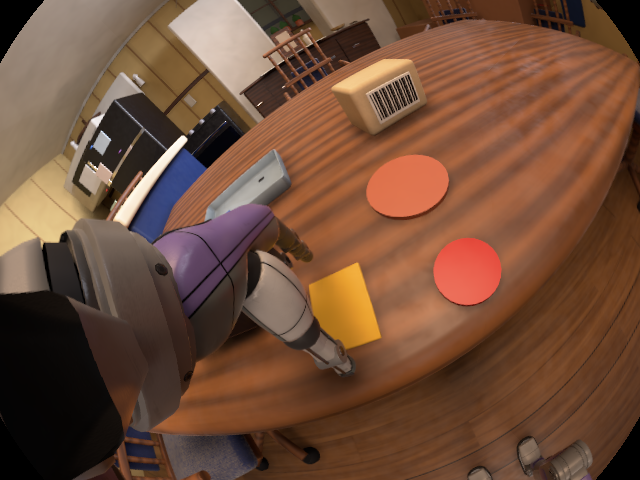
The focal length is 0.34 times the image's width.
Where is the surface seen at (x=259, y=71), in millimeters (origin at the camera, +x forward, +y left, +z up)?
(2125, 758, 2112)

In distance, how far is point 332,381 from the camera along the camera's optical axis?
0.16 meters

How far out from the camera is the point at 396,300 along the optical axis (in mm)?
177

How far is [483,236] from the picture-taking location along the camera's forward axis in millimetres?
159

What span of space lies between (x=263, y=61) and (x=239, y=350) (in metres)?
3.03

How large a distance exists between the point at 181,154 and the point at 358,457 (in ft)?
6.67

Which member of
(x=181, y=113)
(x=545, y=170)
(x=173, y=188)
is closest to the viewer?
(x=545, y=170)

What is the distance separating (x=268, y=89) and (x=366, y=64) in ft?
6.10

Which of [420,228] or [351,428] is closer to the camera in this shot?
[420,228]

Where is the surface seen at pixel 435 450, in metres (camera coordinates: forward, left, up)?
(0.455, -0.419, -0.764)

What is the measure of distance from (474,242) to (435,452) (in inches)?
34.32

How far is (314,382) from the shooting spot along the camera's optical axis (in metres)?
0.17

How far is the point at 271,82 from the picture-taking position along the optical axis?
1977 mm

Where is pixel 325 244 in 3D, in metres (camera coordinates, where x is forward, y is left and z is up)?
(0.256, -0.006, -0.005)

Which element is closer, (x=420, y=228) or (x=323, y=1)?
(x=420, y=228)

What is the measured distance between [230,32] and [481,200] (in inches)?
122.62

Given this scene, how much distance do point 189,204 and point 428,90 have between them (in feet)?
2.80

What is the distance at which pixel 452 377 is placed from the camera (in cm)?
59.8

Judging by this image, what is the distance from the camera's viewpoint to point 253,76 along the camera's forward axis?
2.15 m

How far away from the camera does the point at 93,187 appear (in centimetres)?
159.4

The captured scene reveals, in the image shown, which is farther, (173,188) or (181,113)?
(181,113)

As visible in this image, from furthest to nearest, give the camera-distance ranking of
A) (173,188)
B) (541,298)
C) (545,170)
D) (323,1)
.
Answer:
(323,1) > (173,188) > (541,298) > (545,170)

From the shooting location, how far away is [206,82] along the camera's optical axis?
232.0 cm
